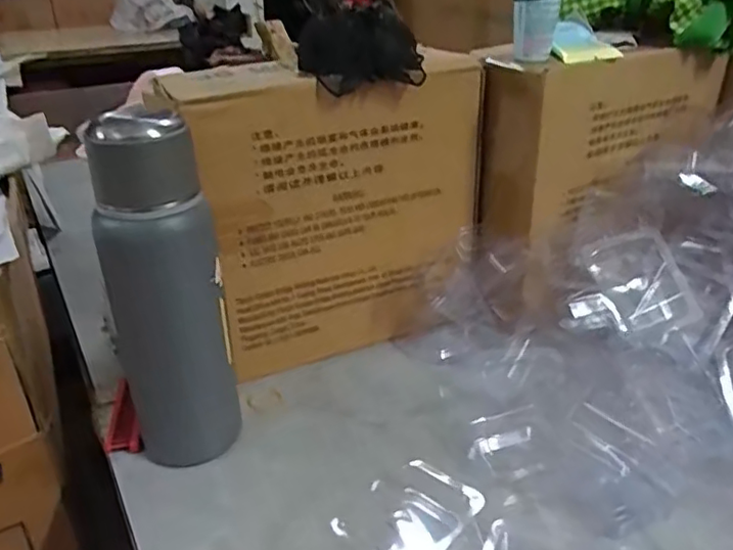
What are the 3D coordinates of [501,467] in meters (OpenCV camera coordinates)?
(0.109, 0.155, 0.516)

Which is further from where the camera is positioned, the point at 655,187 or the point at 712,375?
the point at 655,187

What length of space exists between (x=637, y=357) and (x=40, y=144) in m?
0.666

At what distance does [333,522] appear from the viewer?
47.2 cm

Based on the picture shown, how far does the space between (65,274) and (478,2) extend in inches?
36.65

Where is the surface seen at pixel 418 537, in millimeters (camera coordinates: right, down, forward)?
(36, 183, 447)

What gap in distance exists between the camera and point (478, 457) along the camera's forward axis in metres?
0.533

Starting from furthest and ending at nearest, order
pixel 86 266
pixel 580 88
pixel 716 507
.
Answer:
pixel 86 266 → pixel 580 88 → pixel 716 507

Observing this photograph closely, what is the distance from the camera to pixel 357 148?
1.853 ft

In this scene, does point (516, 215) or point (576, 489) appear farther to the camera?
point (516, 215)

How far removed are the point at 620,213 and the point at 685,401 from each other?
224 mm

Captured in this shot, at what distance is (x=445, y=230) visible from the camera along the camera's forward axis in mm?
637

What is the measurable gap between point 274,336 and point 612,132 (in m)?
0.383

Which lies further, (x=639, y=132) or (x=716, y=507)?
(x=639, y=132)

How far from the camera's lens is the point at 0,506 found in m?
0.580

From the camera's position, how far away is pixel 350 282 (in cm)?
62.4

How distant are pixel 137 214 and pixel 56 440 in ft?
0.956

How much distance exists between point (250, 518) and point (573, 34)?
0.509 metres

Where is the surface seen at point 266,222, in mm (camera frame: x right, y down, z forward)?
(-87, -46, 555)

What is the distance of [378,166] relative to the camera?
1.907ft

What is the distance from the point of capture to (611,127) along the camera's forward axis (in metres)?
0.620

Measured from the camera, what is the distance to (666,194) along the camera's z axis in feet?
2.163

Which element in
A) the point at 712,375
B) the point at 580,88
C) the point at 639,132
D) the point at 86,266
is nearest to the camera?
the point at 712,375
